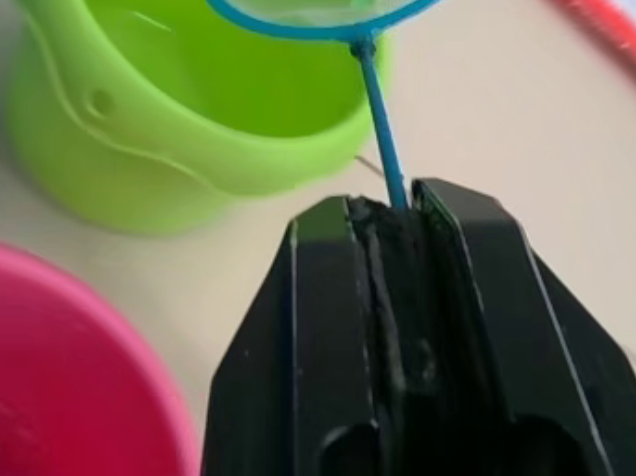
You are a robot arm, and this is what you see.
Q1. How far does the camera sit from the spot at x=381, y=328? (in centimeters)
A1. Roughly 6.7 cm from the viewpoint.

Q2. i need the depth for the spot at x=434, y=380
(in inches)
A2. Approximately 2.5 in.

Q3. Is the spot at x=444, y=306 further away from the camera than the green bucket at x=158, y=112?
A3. no

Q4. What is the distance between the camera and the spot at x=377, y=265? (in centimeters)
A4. Approximately 7.4 cm.

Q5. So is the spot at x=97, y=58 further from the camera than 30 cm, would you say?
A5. no

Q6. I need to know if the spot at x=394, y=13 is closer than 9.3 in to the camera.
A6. yes

